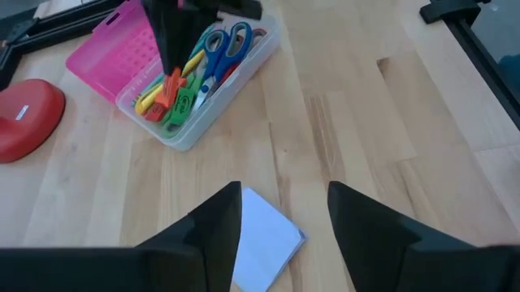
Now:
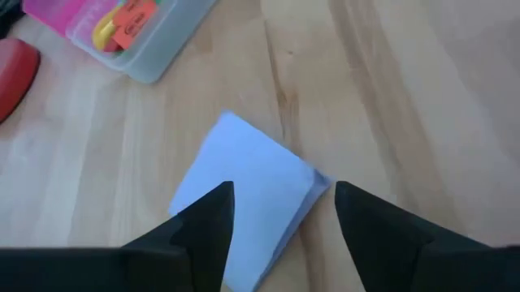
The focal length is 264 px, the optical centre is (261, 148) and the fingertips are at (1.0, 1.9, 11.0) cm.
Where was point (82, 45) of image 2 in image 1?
[124, 109]
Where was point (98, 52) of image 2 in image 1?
[140, 119]
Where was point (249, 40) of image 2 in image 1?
[258, 134]
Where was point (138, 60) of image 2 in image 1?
[182, 140]
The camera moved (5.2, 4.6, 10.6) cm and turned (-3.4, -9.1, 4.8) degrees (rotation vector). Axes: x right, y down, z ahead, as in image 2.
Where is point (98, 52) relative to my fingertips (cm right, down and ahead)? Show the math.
In image 1: (140, 119)
Lens distortion: small
Corrected for the turn = (140, 119) rotated by (3.4, 9.1, -4.8) degrees = (185, 113)
Disparity in x = 185 - 98 = 87 px
Pixels from centre = 185 - 261 = -76 px
Depth = (focal length * move right - pixels from centre * move ahead) / disparity = (264 * 5.2 - (-76) * 10.6) / 87 = (1372.8 - (-805.6)) / 87 = 2178.4 / 87 = 25.0 cm
Right of the camera ≈ -15.6 cm
Down from the camera ≈ -9.3 cm
From the fingertips = (right, down, depth) - fingertips = (-15.6, -9.3, 25.0) - (1.0, 1.9, 11.0) = (-16.6, -11.2, 14.0) cm
Is that point where the fingertips would close? no
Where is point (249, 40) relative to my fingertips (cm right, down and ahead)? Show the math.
In image 1: (258, 134)
Lens distortion: small
Corrected for the turn = (258, 134) rotated by (3.4, 9.1, -4.8) degrees = (298, 117)
Disparity in y = 117 - 40 = 77 px
Pixels from centre = 117 - 148 = -31 px
Depth = (focal length * move down - pixels from centre * move ahead) / disparity = (264 * 4.6 - (-31) * 10.6) / 77 = (1214.4 - (-328.6)) / 77 = 1543 / 77 = 20.0 cm
Right of the camera = (x - centre x) * depth / focal length = (249 - 261) * 20.0 / 264 = -0.9 cm
Down from the camera = (y - centre y) * depth / focal length = (40 - 148) * 20.0 / 264 = -8.2 cm
From the fingertips = (right, down, depth) - fingertips = (-0.9, -8.2, 20.0) - (1.0, 1.9, 11.0) = (-1.9, -10.1, 9.0) cm
Is that point where the fingertips would close? no
